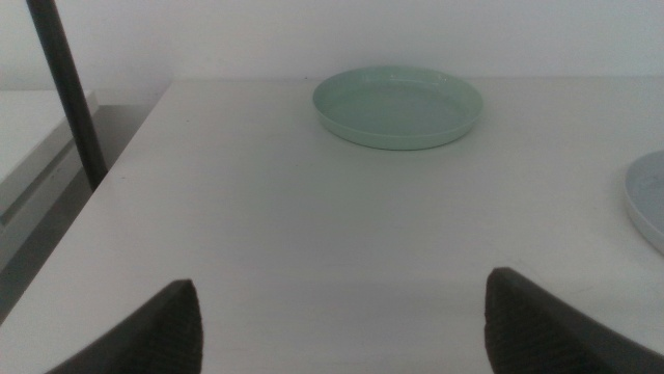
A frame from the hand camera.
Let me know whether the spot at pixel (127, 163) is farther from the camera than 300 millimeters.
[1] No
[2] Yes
[2]

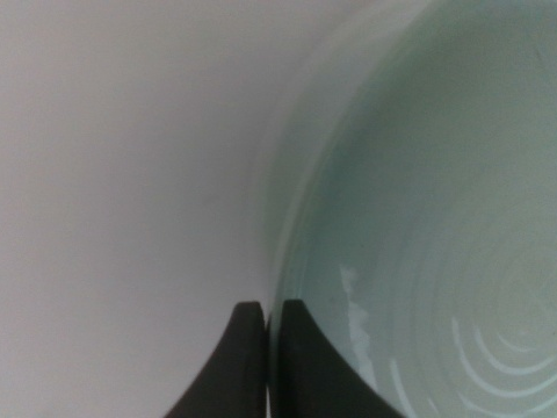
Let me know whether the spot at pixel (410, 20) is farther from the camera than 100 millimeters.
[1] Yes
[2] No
[1]

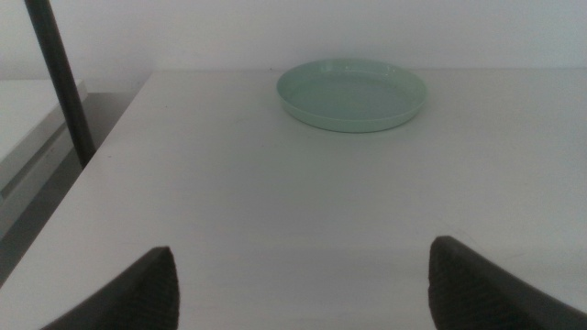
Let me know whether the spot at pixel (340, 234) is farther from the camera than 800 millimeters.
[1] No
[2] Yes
[1]

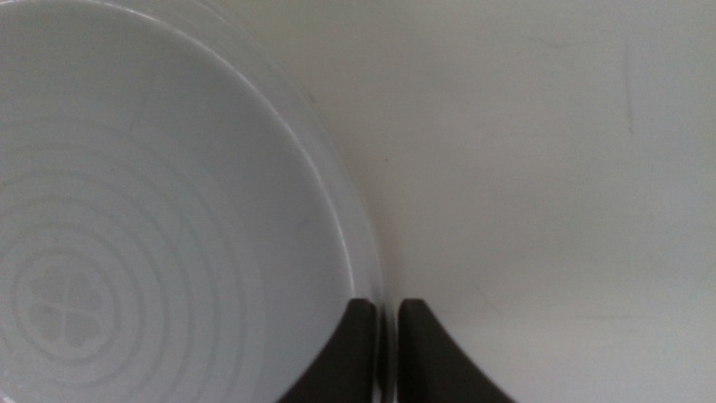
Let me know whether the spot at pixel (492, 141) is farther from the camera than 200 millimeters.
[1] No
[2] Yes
[1]

